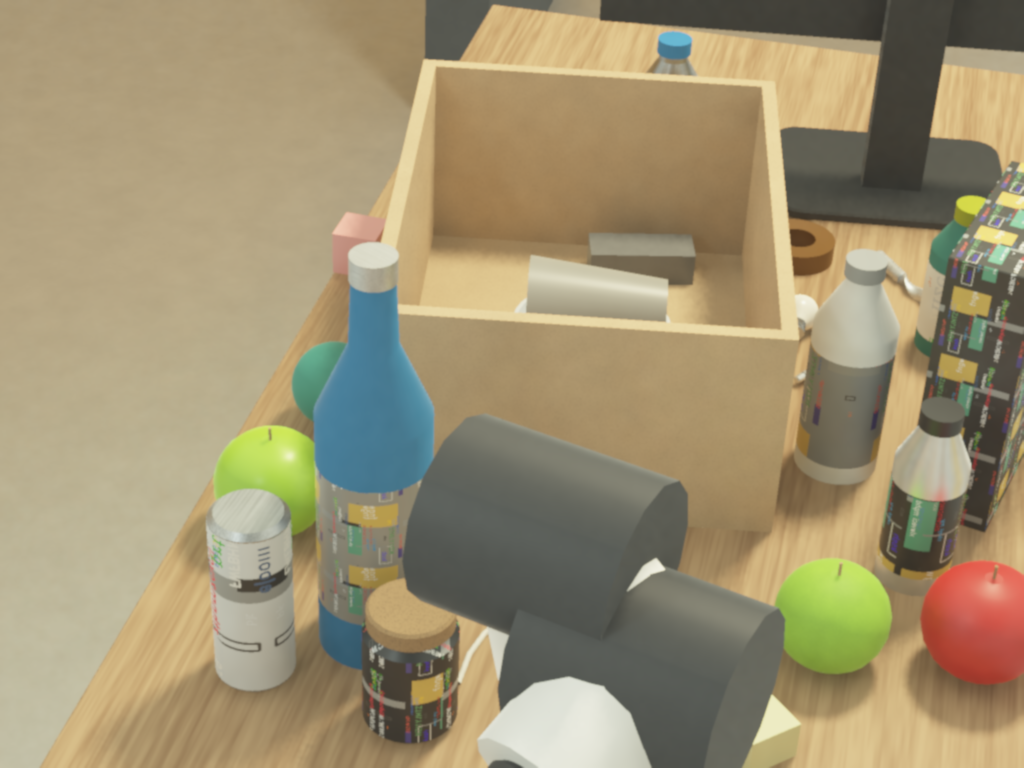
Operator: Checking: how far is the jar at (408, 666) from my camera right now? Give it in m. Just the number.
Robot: 1.24
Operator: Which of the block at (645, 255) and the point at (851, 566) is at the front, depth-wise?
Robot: point at (851, 566)
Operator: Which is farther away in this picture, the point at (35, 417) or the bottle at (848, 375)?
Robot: point at (35, 417)
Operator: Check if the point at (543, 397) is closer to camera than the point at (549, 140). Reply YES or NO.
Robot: YES
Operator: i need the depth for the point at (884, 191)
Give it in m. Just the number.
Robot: 1.89
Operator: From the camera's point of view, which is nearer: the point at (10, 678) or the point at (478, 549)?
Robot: point at (478, 549)
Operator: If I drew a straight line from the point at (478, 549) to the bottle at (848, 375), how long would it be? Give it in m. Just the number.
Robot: 0.70
